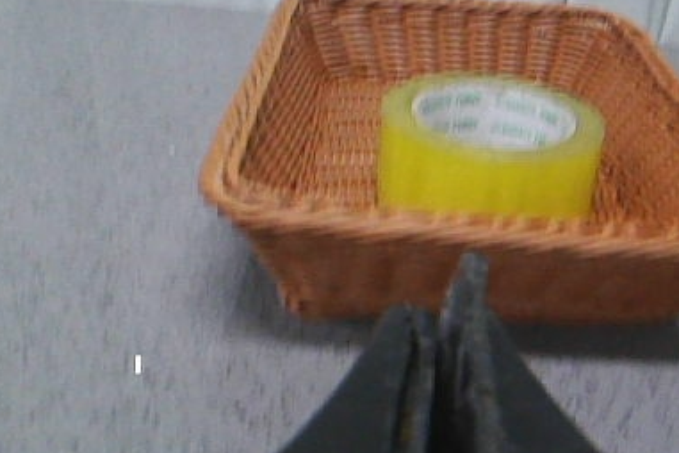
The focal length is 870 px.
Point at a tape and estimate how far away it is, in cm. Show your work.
Location: (494, 168)
Opposite edges: (380, 139), (599, 151)
Span in pixels = sqrt((599 - 380)^2 + (151 - 139)^2) = 219 px
Actual span: about 10.3 cm
Distance from the camera = focal length * actual span / span in pixels = 870 * 10.3 / 219 = 40.9 cm
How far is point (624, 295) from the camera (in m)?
0.355
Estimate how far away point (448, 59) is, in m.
0.621
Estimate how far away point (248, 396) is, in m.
0.323
